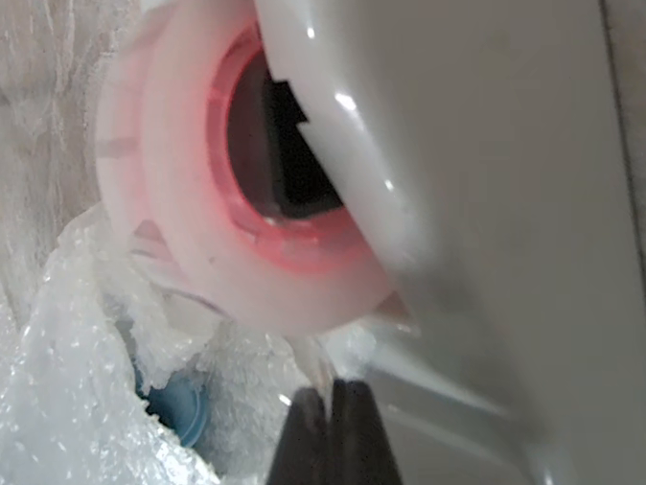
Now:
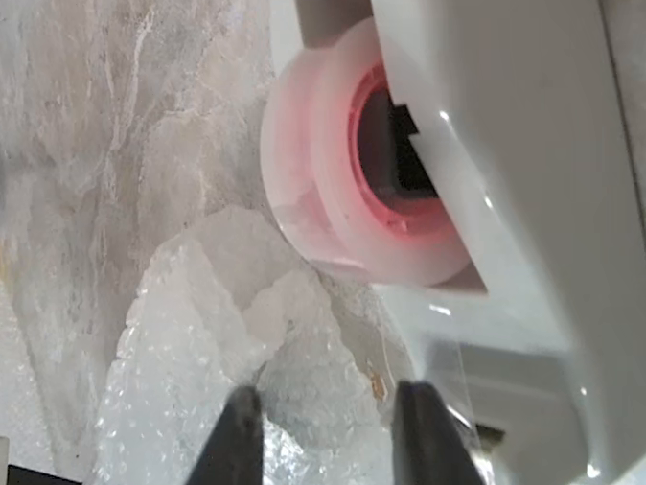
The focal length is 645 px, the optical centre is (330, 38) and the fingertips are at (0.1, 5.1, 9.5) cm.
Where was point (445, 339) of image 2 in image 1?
[374, 367]
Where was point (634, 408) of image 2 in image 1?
[611, 479]
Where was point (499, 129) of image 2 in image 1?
[423, 117]
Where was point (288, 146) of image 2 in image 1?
[132, 140]
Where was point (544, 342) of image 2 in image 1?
[494, 401]
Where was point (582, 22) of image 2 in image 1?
out of view
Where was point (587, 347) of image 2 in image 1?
[551, 410]
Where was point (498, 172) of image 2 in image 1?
[420, 180]
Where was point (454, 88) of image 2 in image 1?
[351, 57]
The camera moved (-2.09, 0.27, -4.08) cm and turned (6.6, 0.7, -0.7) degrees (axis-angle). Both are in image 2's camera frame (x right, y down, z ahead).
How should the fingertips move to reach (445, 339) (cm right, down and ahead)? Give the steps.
Match in image 1: (374, 367)
Lens distortion: small
Without the rotation = (374, 367) rotated by (-6.6, -0.7, 0.7) degrees = (364, 467)
Parallax in y = 467 - 339 = 128 px
Pixels from centre = 467 - 38 = 429 px
Depth = (focal length * move down - pixels from centre * move ahead) / parallax = (645 * 0.27 - 429 * (-4.08)) / 128 = (174.15 - (-1750.32)) / 128 = 1924.47 / 128 = 15.0 cm
Right of the camera ≈ 2.7 cm
Down from the camera ≈ 6.5 cm
Offset = (right, down, depth) - fingertips = (2.7, 6.5, 15.0) - (0.1, 5.1, 9.5) = (2.6, 1.4, 5.5) cm
Would closing now pinch that exact spot? no
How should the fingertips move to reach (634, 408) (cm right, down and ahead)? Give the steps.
Match in image 1: (611, 479)
Lens distortion: small
Without the rotation = (611, 479) rotated by (-6.6, -0.7, 0.7) degrees = (621, 599)
Parallax in y = 599 - 408 = 191 px
Pixels from centre = 599 - 38 = 561 px
Depth = (focal length * move down - pixels from centre * move ahead) / parallax = (645 * 0.27 - 561 * (-4.08)) / 191 = (174.15 - (-2288.88)) / 191 = 2463.03 / 191 = 12.9 cm
Right of the camera ≈ 6.1 cm
Down from the camera ≈ 6.9 cm
Offset = (right, down, depth) - fingertips = (6.1, 6.9, 12.9) - (0.1, 5.1, 9.5) = (6.0, 1.8, 3.4) cm
Would closing now pinch that exact spot? no
